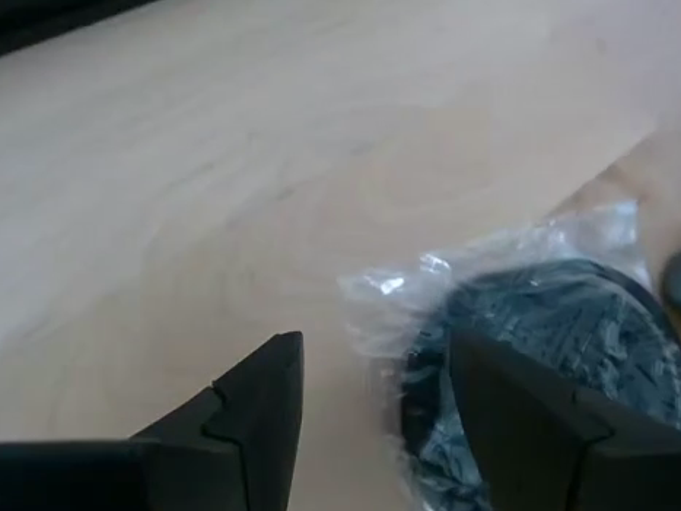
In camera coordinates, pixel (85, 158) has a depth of 114 millimeters.
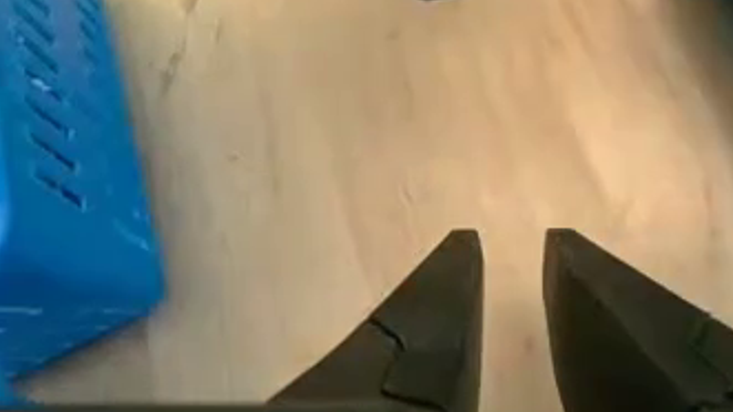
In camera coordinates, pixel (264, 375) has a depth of 138 millimeters.
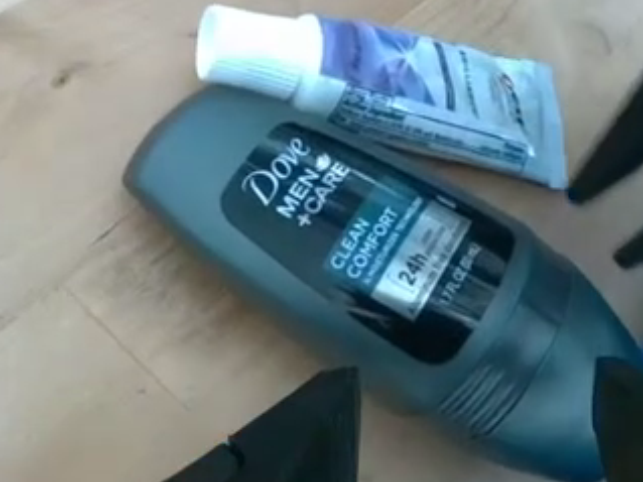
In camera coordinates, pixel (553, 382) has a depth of 117 millimeters.
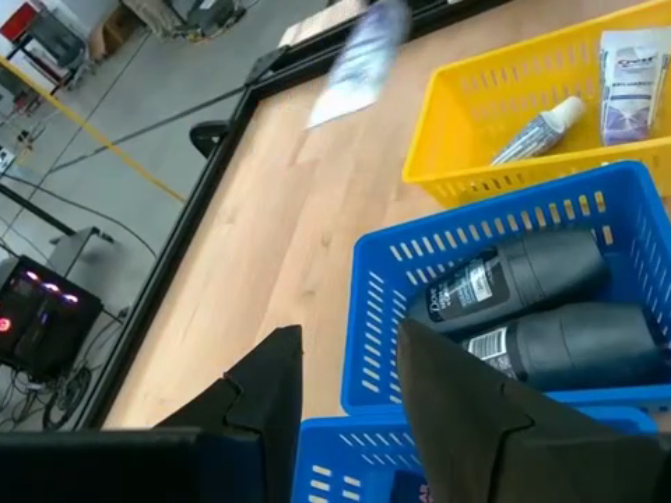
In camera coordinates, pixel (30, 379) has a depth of 2082 millimeters.
